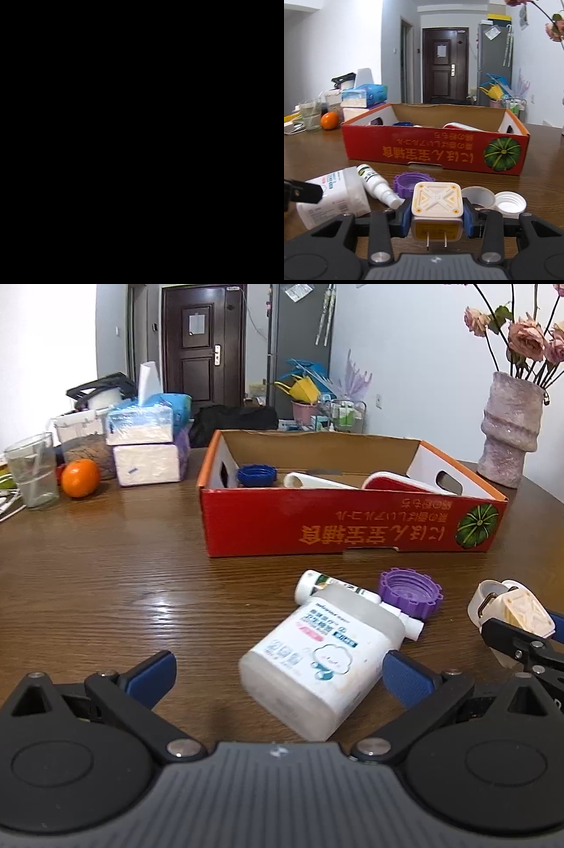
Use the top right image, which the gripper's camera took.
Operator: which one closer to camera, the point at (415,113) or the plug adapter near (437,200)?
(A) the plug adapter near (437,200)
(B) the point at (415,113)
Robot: (A)
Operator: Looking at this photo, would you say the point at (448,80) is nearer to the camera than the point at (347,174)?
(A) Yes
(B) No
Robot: (B)
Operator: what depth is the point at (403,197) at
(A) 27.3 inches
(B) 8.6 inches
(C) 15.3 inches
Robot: (B)
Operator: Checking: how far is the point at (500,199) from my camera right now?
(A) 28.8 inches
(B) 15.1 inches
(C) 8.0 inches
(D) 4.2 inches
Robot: (C)
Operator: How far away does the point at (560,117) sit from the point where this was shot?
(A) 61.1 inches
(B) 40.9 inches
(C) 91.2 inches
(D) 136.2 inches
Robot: (B)
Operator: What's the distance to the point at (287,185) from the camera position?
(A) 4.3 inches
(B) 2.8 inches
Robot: (A)
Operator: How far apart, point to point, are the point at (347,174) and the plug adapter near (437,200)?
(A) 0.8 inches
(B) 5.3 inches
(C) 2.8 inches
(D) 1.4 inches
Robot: (B)
